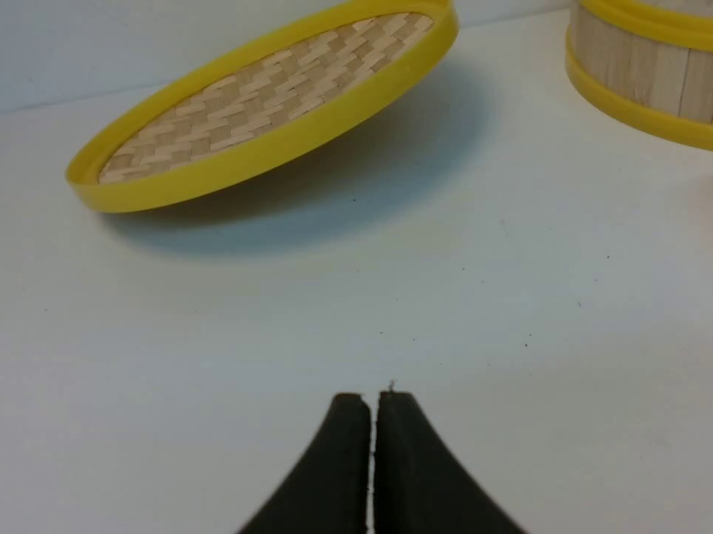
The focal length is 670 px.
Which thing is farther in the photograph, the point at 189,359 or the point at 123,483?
the point at 189,359

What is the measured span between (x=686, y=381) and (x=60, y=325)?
0.307m

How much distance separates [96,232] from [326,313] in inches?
7.05

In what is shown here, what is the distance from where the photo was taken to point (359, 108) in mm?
326

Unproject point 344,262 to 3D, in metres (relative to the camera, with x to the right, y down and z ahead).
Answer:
(-0.006, -0.002, 0.362)

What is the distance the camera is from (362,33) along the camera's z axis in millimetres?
487

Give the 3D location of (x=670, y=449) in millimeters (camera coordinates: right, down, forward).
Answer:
(117, 68, 251)

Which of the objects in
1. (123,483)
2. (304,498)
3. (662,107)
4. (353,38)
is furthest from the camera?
(353,38)

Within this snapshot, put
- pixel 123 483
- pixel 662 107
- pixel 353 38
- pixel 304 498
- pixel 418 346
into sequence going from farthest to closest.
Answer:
pixel 353 38 > pixel 662 107 > pixel 418 346 > pixel 123 483 > pixel 304 498

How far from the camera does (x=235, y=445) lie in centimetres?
28.4

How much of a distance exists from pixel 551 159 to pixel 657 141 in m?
0.062

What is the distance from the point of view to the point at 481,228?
14.34 inches

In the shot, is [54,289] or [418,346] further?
[54,289]

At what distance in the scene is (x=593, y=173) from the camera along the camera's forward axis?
384 mm

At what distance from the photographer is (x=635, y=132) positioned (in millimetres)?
407

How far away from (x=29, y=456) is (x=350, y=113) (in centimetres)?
21.4

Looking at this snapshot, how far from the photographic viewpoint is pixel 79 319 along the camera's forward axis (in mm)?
364

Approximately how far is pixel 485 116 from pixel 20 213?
1.050 feet

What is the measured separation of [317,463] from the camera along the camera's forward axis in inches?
3.50

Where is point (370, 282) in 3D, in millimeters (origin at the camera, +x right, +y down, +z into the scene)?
(8, 8, 347)

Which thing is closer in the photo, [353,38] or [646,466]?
[646,466]

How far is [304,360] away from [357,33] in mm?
279

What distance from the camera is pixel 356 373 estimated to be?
0.303 meters
